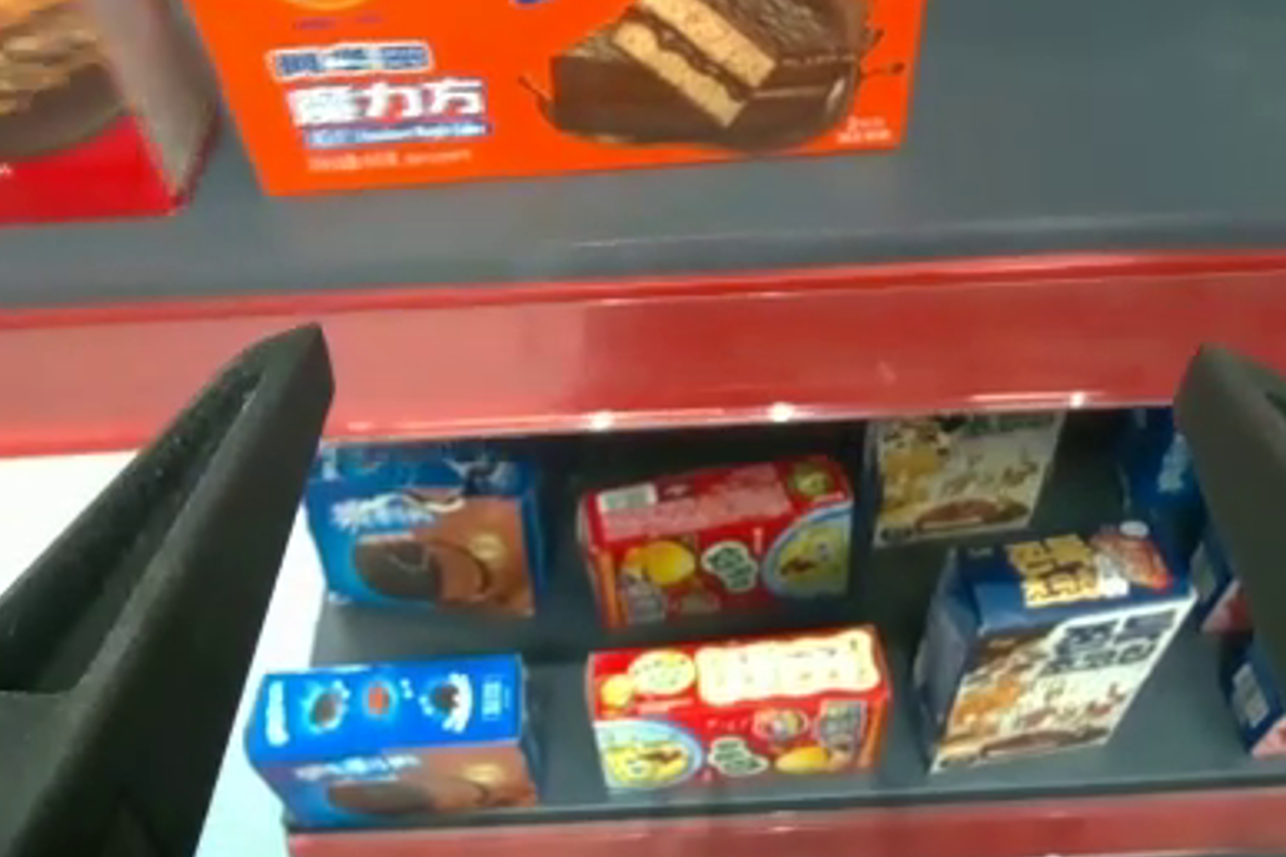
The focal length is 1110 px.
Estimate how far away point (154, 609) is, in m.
0.09
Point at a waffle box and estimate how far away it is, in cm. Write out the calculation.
Location: (1061, 606)
Endpoints: (914, 666), (1180, 620)
Apparent size = √((1180 - 914)² + (666 - 620)²) = 270 px
Real size ≈ 12.5 cm
Depth = focal length · real size / apparent size = 1110 · 12.5 / 270 = 51.4 cm
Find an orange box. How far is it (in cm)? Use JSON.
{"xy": [516, 1], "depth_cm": 24.7}
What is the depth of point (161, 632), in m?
0.09
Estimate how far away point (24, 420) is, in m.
0.28
